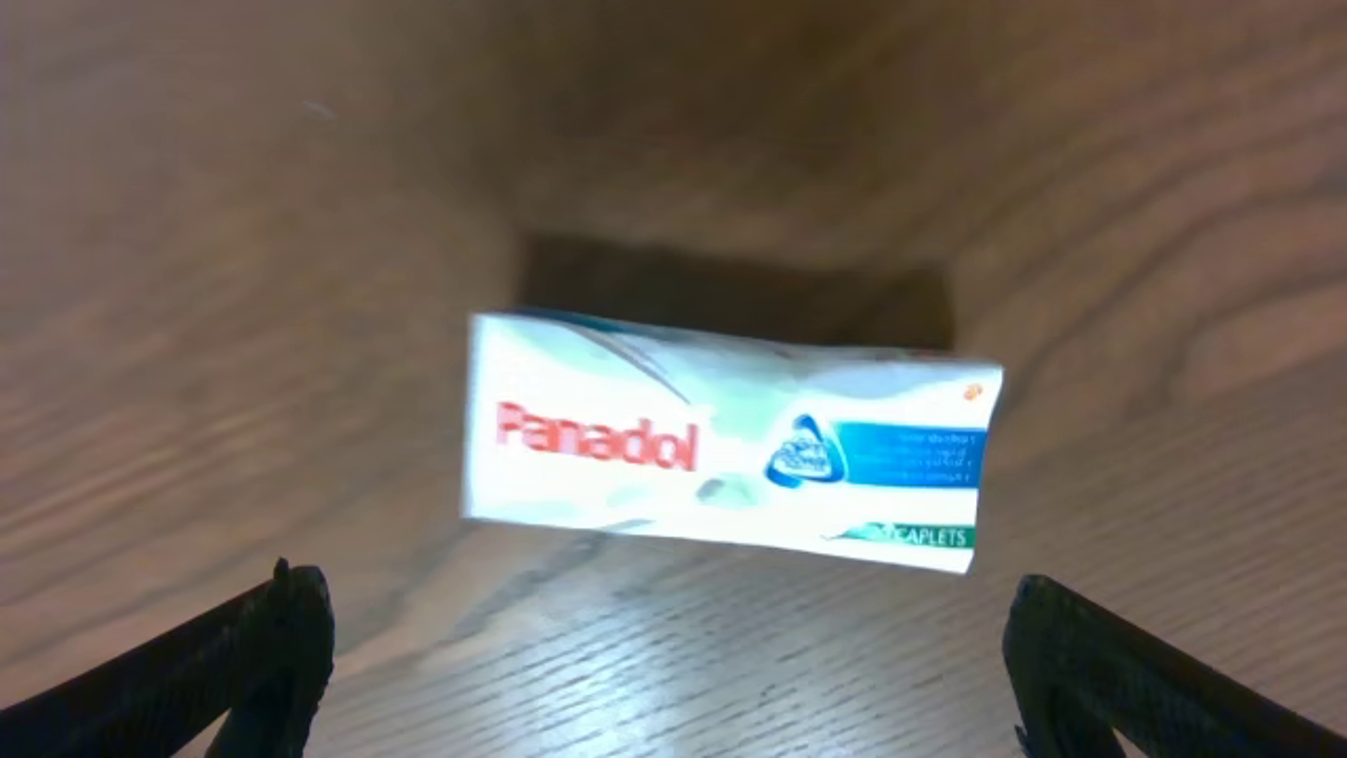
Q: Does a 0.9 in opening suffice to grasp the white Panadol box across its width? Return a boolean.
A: false
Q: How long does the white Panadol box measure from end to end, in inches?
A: 4.7 in
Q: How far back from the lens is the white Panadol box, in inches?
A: 6.1 in
